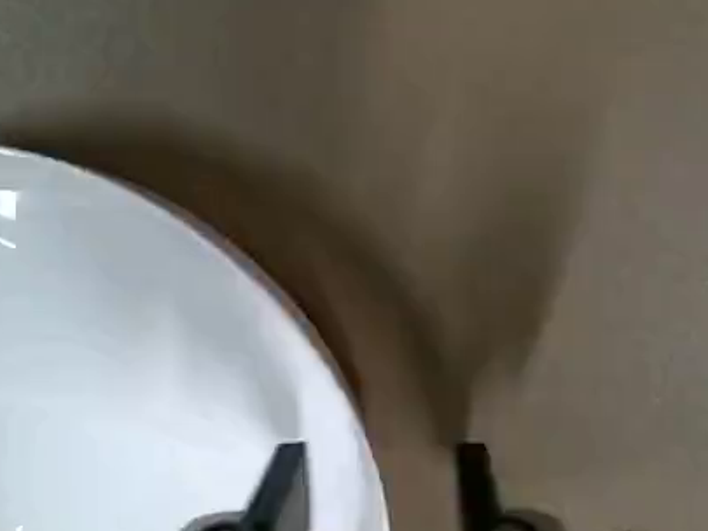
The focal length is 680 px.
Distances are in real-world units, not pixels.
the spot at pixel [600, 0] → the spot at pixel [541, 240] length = 1.9 in
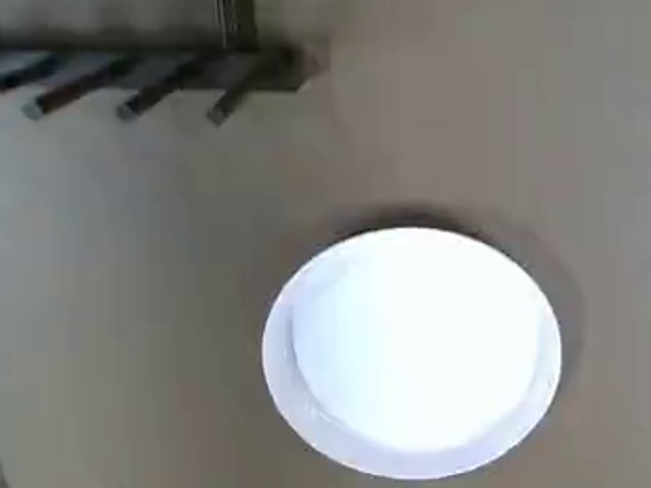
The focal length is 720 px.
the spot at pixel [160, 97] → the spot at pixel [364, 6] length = 4.6 in
